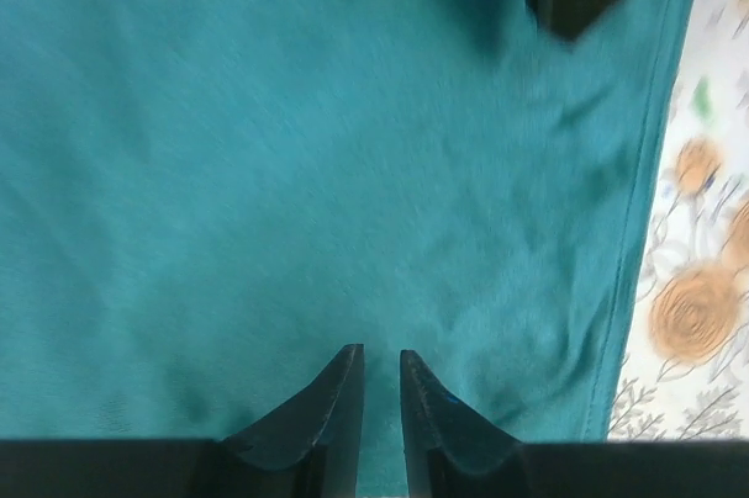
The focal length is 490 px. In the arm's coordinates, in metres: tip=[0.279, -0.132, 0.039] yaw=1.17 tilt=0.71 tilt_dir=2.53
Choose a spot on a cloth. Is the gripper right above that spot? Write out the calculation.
Cloth: at (248, 187)
Where the gripper would land: (372, 343)
Gap right in the picture ≈ -0.038 m
Gap up in the picture ≈ 0.051 m
Picture right, in the arm's axes = (cos(yaw), sin(yaw)) = (cos(1.17), sin(1.17)) = (0.390, 0.921)
Picture up, in the arm's axes = (-sin(yaw), cos(yaw)) = (-0.921, 0.390)
Move = gap right × picture right + gap up × picture up = -0.038 × (0.390, 0.921) + 0.051 × (-0.921, 0.390) = (-0.062, -0.015) m
Goal = tip + move = (0.279, -0.132) + (-0.062, -0.015) = (0.217, -0.147) m
Length of the move = √((-0.062)² + (-0.015)²) = 0.064 m
Lined up (within 0.02 m)? 0.064 ≥ 0.02, so no
